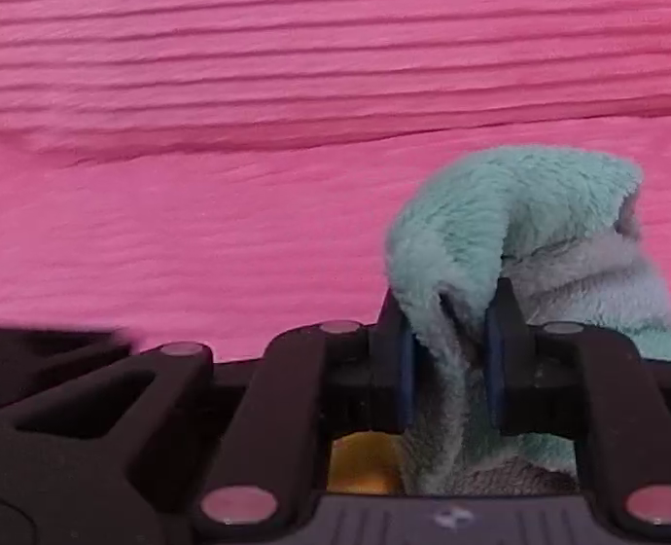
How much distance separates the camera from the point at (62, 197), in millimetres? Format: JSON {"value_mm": 514}
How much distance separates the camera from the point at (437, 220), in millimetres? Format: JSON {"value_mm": 130}
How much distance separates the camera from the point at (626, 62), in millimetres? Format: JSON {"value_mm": 485}
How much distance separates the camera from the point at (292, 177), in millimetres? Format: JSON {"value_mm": 493}
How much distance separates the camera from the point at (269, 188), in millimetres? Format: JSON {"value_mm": 485}
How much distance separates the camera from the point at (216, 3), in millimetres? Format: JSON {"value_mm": 498}
